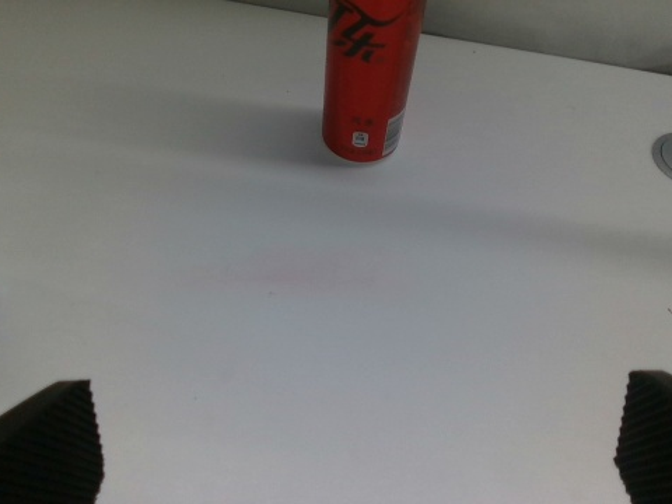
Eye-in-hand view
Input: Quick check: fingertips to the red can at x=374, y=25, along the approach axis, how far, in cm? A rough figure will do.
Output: 27 centimeters
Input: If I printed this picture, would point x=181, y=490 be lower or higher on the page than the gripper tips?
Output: lower
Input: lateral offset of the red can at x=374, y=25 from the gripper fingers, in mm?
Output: right: 14 millimeters
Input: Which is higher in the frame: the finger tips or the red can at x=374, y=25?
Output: the red can at x=374, y=25
